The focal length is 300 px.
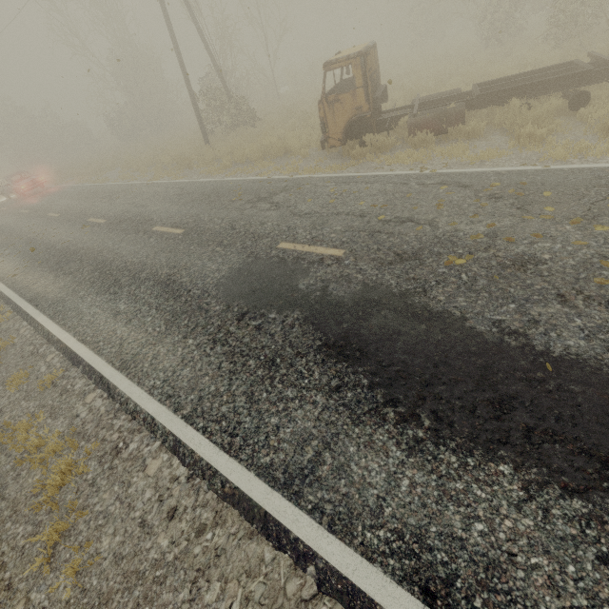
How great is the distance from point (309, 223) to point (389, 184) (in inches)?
87.2

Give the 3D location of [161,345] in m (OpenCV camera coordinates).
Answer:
(-2.32, 0.67, 4.93)

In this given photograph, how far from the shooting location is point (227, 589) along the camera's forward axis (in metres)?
2.57

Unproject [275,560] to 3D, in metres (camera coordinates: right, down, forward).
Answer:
(-0.25, 2.19, 2.60)

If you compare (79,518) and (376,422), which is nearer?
(376,422)

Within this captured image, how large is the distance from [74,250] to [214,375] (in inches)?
335

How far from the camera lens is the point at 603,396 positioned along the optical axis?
2641mm

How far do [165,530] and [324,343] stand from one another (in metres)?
2.57

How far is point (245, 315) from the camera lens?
4848 millimetres

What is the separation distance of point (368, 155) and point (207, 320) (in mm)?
7207

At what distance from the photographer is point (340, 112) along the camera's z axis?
9.20m

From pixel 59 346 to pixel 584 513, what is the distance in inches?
308

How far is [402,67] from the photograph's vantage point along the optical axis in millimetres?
19062

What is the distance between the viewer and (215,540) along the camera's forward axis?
2.84m

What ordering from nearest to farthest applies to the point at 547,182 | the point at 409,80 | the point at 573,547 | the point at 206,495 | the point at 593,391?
1. the point at 573,547
2. the point at 593,391
3. the point at 206,495
4. the point at 547,182
5. the point at 409,80

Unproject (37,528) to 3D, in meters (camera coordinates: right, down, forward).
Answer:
(-3.00, 2.52, 3.43)

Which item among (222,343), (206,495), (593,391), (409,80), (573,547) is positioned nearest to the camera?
(573,547)

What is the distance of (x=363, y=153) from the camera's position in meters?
9.47

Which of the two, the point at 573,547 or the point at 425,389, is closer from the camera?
the point at 573,547

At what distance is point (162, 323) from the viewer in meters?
5.37

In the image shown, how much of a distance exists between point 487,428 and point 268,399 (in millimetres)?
2247

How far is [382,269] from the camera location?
15.5ft

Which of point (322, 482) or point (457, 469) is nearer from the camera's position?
point (457, 469)
